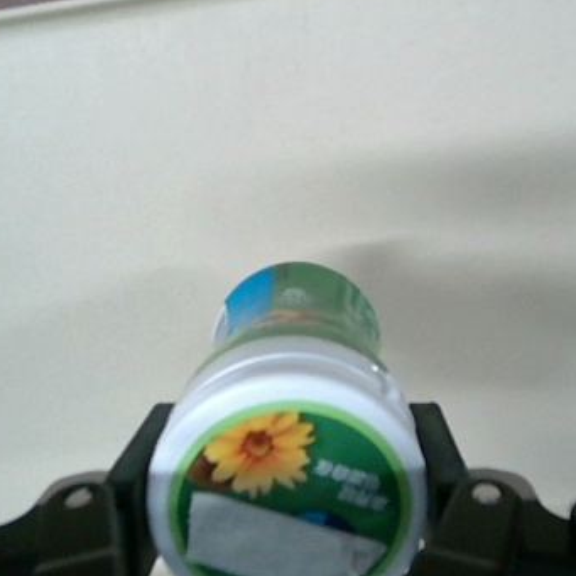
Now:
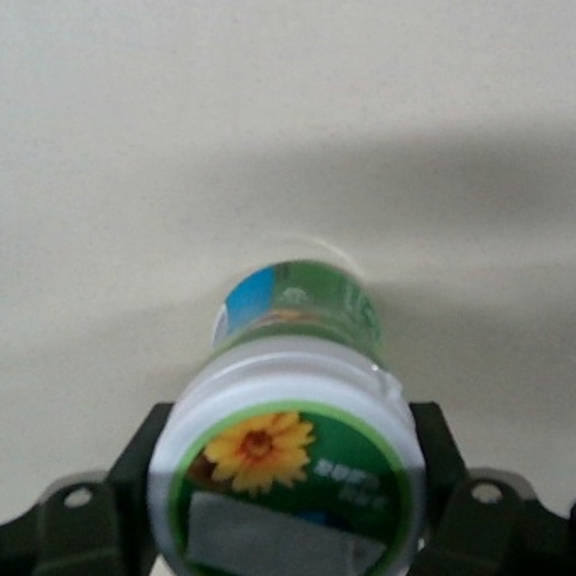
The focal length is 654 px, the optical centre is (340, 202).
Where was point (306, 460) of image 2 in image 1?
moved
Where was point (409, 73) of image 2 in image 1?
[374, 100]
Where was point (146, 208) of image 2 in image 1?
[188, 200]
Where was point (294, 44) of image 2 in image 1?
[292, 81]
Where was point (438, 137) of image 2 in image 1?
[396, 145]
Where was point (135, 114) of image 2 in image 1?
[180, 132]
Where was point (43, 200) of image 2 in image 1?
[115, 195]
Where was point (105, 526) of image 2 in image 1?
on the gripper
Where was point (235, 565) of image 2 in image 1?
moved
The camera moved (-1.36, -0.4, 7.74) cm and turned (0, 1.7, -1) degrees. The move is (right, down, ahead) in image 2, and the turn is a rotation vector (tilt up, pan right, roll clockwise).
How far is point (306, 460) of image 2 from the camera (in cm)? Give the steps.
Same point in image 1: it moved, so can't triangulate
Estimated depth ~ 11.9 cm
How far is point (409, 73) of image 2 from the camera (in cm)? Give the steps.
Same point in image 1: (374, 100)
Lens distortion: small
With the camera's turn undone = (374, 100) rotated by (0, -1.7, 1) degrees = (356, 101)
Disparity in x = 356 - 409 = -53 px
Pixels from centre = 356 - 340 = 16 px
Depth = (focal length * move right - pixels from centre * move ahead) / disparity = (654 * (-1.36) - 16 * 7.74) / (-53) = (-889.44 - 123.84) / (-53) = -1013.28 / (-53) = 19.1 cm
